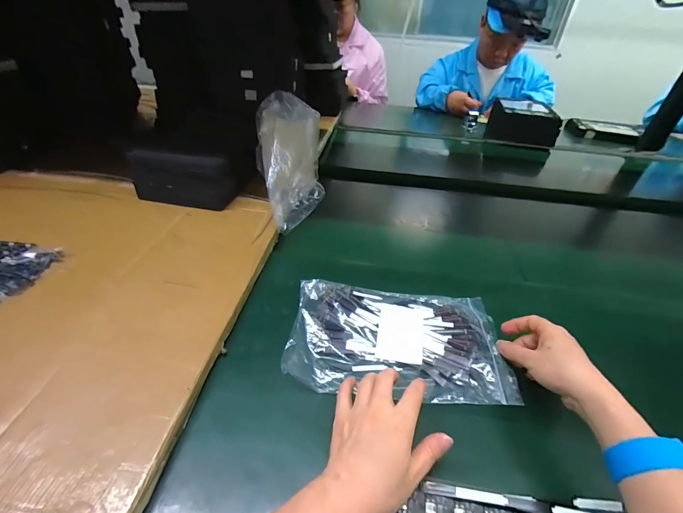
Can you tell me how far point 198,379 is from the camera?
1.000ft

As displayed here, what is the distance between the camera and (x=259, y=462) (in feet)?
0.870

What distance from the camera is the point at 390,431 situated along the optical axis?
235 millimetres

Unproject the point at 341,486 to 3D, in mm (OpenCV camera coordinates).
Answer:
(0, 153, 213)

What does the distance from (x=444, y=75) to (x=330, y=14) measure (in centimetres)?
59.7

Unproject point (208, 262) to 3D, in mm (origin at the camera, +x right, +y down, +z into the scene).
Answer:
(-179, 7, 430)

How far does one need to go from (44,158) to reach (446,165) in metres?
1.421

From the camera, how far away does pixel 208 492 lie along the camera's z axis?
24.8 cm

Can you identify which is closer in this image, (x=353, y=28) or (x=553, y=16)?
(x=353, y=28)

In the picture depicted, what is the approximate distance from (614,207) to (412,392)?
111.5cm

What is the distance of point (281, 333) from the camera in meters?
0.371

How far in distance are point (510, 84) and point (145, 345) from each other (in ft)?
4.854

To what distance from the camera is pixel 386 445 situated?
0.228 meters

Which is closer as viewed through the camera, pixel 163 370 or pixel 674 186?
pixel 163 370

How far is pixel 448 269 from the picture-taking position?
5.535 feet

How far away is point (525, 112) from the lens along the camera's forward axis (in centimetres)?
95.0

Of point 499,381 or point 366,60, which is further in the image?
point 366,60

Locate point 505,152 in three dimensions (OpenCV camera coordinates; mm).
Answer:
(577, -368, 1127)

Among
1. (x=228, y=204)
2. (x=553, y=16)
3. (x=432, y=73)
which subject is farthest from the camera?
(x=553, y=16)

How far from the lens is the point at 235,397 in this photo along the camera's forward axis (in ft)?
1.008

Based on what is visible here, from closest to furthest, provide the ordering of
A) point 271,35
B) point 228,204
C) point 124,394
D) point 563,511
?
1. point 563,511
2. point 124,394
3. point 228,204
4. point 271,35

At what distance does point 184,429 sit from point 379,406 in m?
0.176

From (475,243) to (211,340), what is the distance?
4.943 feet
